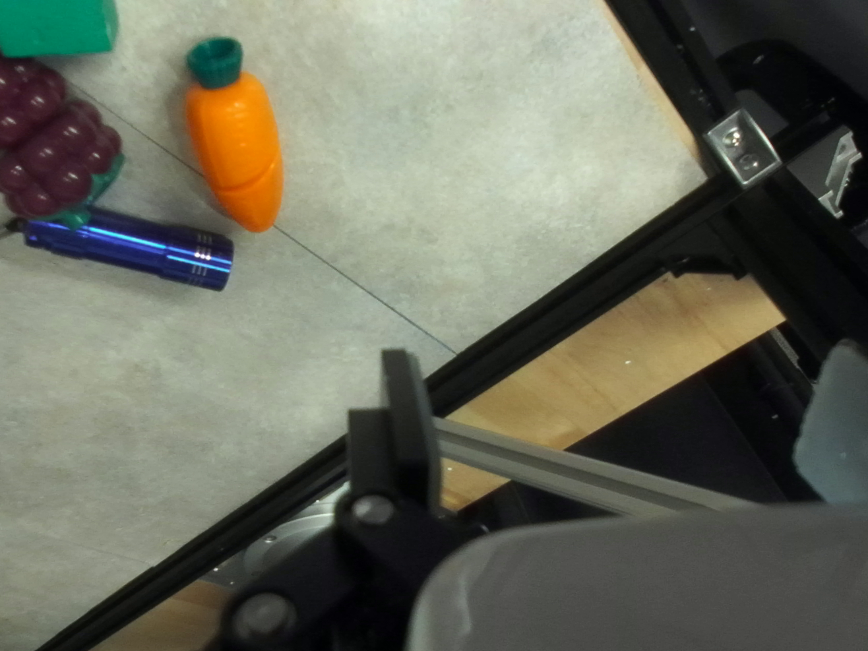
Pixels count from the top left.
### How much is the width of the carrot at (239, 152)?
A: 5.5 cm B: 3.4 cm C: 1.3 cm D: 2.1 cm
B

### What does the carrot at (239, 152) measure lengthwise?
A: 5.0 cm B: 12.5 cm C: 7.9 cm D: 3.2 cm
C

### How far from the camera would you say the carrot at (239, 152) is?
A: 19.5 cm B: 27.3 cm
B

